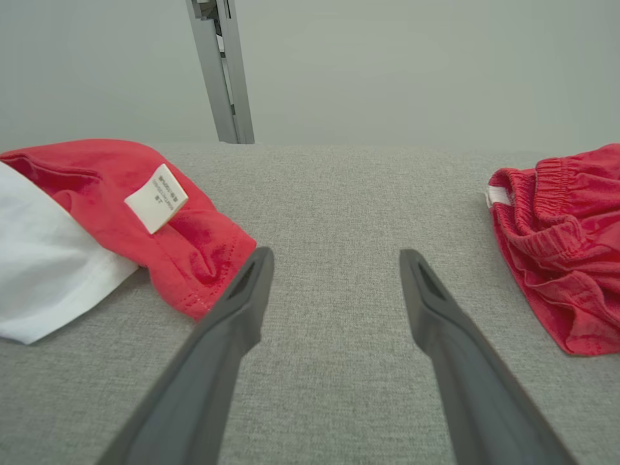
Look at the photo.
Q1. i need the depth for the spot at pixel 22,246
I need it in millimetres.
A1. That's 173 mm.

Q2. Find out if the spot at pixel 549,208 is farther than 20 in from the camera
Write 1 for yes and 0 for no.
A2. 0

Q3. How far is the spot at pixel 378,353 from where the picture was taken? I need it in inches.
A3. I'd estimate 6.4 in.

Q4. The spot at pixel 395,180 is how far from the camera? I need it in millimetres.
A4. Approximately 294 mm.

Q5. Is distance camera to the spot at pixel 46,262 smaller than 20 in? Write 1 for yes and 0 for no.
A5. 1

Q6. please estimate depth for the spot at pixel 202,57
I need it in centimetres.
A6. Close to 59.0 cm.

